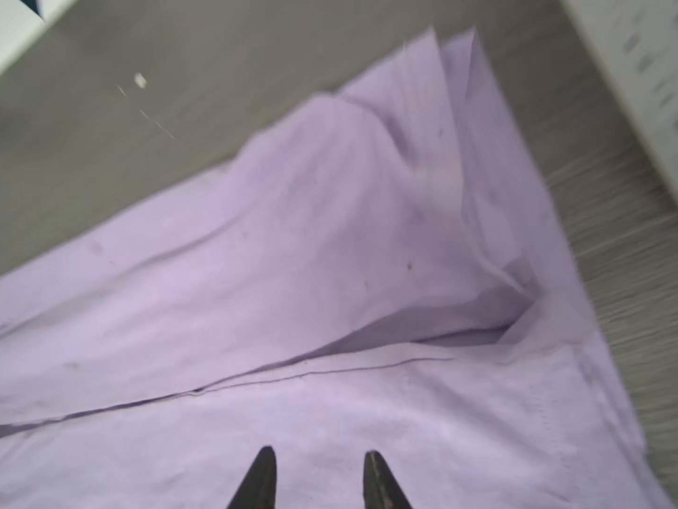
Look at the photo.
The approach depth from the fingertips to the lavender cloth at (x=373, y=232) is about 101 millimeters.
Compared with the fingertips, the lavender cloth sits off to the side by 30 millimeters to the right.
